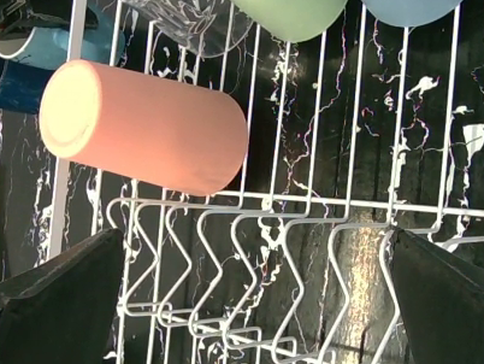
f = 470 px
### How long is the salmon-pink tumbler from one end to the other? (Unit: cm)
14.3

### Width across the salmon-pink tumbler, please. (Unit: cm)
6.7

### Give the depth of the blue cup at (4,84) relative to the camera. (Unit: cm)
45.4

